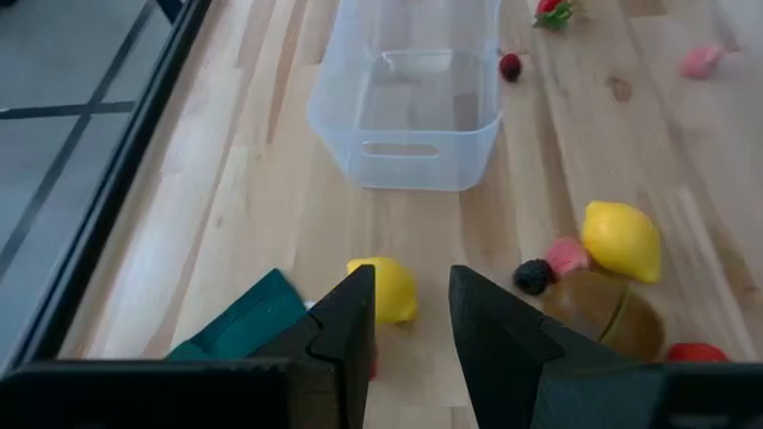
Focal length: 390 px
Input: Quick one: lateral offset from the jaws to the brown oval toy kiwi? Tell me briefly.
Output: Best guess: 11.3 cm right.
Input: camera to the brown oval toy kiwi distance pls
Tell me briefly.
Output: 22.8 cm or so.
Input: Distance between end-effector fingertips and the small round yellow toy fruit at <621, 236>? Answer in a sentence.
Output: Distance is 20.4 cm.
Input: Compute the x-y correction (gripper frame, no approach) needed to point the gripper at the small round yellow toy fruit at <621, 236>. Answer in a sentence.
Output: It's 14.5 cm right and 4.2 cm down.
